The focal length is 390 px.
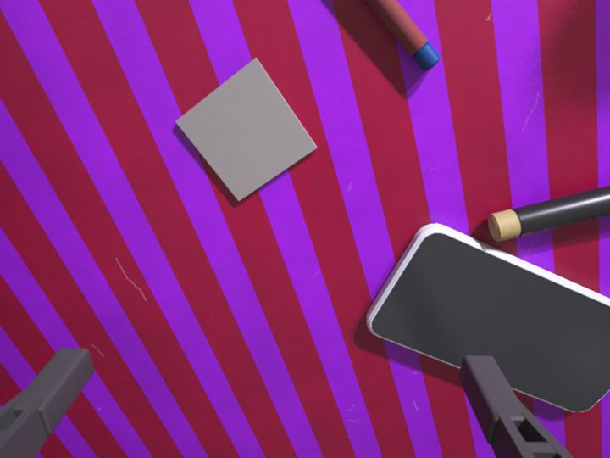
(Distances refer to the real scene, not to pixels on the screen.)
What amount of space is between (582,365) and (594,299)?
43 mm

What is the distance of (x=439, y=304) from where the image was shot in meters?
0.203

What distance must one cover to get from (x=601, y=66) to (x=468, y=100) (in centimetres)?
5.4

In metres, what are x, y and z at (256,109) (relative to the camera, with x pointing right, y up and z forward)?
(-0.021, 0.052, 0.172)

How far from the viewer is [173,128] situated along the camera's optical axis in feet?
0.591

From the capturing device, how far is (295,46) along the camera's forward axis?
0.539 feet

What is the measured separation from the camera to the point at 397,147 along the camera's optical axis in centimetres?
17.9

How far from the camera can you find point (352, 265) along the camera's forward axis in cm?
20.5

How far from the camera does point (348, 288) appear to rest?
211 millimetres

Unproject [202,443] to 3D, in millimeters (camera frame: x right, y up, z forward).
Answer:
(-70, -145, 264)

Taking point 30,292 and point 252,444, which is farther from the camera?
point 252,444

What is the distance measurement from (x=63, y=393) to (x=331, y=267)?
0.431ft

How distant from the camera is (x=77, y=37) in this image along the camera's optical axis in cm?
16.6

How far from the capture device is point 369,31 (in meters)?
0.161

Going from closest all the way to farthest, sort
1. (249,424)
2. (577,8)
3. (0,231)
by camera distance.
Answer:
(577,8), (0,231), (249,424)

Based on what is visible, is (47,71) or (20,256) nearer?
(47,71)

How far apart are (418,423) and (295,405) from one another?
0.080 m
